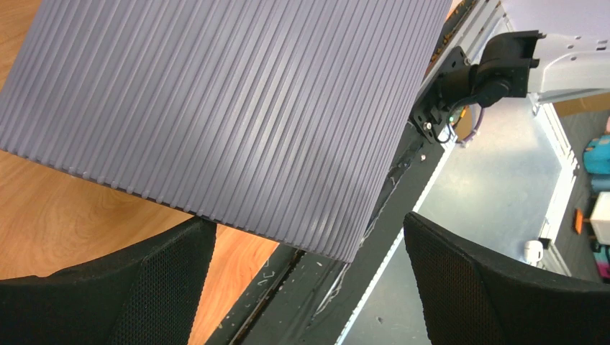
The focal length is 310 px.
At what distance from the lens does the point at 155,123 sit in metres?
0.11

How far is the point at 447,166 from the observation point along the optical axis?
54.9cm

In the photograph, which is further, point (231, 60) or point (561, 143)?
point (561, 143)

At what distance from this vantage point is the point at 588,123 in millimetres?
3159

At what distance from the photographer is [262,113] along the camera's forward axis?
0.12 meters

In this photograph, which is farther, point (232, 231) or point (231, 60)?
point (232, 231)

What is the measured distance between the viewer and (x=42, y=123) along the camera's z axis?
0.10 metres

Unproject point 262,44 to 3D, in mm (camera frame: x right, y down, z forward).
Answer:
(-19, -52, 122)

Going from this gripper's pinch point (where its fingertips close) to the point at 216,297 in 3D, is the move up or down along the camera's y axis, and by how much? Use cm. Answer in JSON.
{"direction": "down", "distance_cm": 11.3}

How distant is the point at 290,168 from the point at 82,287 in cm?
8.2

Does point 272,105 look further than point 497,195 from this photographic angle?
No

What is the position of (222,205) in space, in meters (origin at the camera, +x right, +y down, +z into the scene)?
(-0.034, 0.012, 0.121)

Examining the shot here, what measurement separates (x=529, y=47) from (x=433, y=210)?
27.3 centimetres

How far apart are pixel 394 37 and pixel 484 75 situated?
0.36 metres

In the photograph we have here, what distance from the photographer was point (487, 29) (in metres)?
0.64

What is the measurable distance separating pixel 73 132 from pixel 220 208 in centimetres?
5.5

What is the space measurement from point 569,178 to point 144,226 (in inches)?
40.62

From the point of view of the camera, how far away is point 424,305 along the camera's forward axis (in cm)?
12.1

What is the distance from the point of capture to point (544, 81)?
403mm

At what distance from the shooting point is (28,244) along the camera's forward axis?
25.3 cm

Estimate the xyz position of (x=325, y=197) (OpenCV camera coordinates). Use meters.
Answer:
(0.007, 0.010, 0.138)

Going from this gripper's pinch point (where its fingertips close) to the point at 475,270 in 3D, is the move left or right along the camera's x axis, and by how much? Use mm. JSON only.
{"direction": "right", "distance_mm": 45}

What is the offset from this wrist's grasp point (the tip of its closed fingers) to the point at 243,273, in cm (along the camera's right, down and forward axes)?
(-7.5, 9.2, 20.1)

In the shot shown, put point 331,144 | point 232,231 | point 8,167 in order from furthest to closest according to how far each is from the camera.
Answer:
point 232,231, point 8,167, point 331,144

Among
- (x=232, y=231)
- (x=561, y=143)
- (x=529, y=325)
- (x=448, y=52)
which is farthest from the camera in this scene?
(x=561, y=143)

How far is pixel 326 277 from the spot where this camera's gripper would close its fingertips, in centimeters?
28.4

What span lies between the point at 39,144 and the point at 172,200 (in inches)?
1.74
